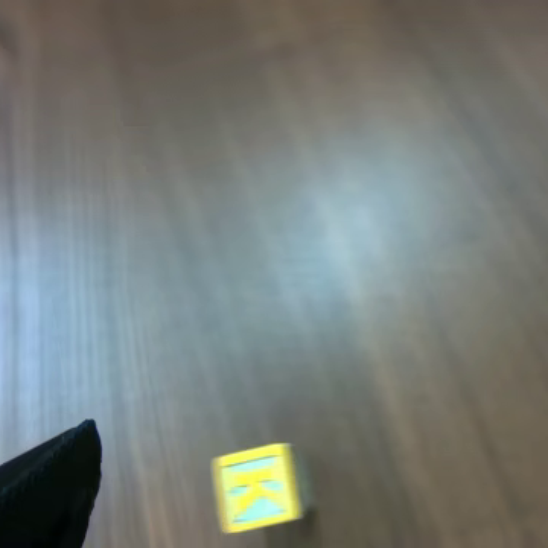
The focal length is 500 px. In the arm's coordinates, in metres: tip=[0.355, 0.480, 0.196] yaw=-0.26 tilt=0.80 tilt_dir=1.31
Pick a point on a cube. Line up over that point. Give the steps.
Cube: pixel (261, 481)
Going straight down, the gripper lands at: (341, 460)
Offset right in the image ~ -0.032 m
Offset up in the image ~ -0.008 m
Image right, in the arm's axes = (cos(yaw), sin(yaw)) = (cos(-0.26), sin(-0.26)) = (0.966, -0.257)
Image up, in the arm's axes = (-sin(yaw), cos(yaw)) = (0.257, 0.966)
Move = offset right * image right + offset up * image up = -0.032 * (0.966, -0.257) + (-0.008) * (0.257, 0.966) = (-0.033, 0.000) m
New position = tip + move = (0.355, 0.480) + (-0.033, 0.000) = (0.322, 0.480) m
Distance to move = sqrt((-0.033)**2 + 0.000**2) = 0.033 m
Lined up already (within 0.02 m)? 0.033 >= 0.02, so no
